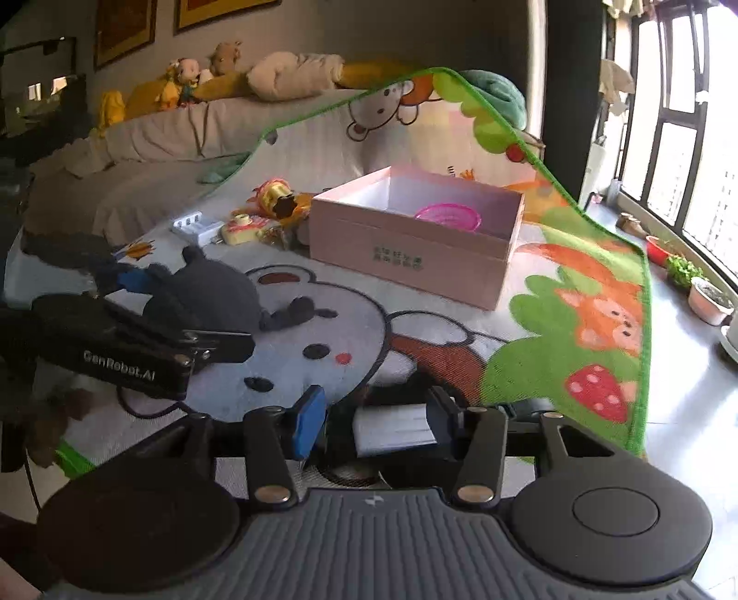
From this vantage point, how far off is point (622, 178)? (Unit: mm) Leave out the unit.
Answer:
2791
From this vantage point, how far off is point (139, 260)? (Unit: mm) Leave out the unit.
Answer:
351
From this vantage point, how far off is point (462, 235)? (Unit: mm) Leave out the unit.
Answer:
277
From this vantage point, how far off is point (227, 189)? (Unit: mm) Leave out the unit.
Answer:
879
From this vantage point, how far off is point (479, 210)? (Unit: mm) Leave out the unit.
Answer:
436
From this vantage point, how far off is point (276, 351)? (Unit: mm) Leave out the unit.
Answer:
248
